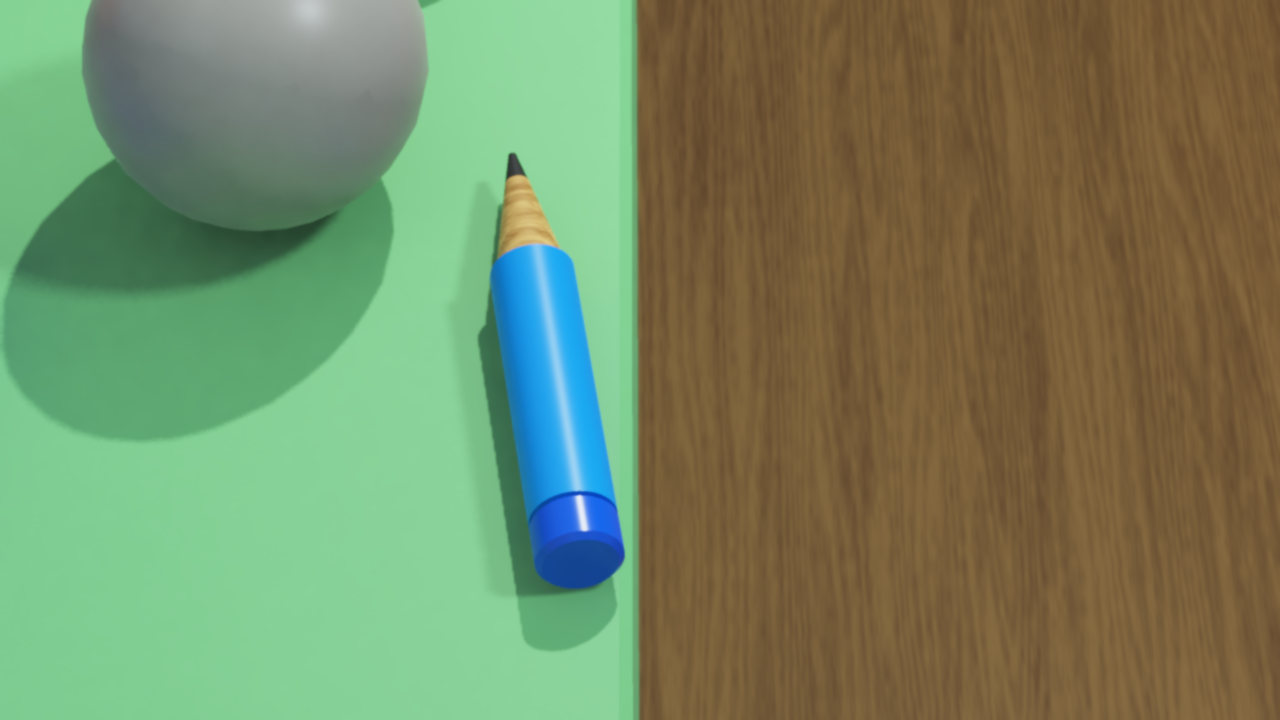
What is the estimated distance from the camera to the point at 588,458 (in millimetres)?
567

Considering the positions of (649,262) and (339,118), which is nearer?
(339,118)

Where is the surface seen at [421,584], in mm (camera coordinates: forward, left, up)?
(569, 34, -35)

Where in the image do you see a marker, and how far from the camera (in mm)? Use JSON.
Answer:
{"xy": [552, 397], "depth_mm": 574}

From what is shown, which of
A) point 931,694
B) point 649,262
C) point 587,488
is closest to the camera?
point 587,488

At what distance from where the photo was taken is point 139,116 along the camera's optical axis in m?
0.585

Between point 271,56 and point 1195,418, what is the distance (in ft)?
2.818

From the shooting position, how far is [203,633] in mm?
564

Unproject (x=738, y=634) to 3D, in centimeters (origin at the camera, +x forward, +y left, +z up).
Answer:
(133.3, -3.6, -9.9)

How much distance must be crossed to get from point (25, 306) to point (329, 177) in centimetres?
5.9

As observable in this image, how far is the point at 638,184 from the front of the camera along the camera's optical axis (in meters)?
1.481

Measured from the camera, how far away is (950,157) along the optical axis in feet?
4.871

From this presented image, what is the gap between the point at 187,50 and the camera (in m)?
0.578

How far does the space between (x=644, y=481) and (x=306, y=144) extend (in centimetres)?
80.3

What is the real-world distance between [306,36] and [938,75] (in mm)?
955

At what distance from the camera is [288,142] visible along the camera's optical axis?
1.912ft

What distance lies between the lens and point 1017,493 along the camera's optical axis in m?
1.370

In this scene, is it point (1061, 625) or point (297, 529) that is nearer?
point (297, 529)
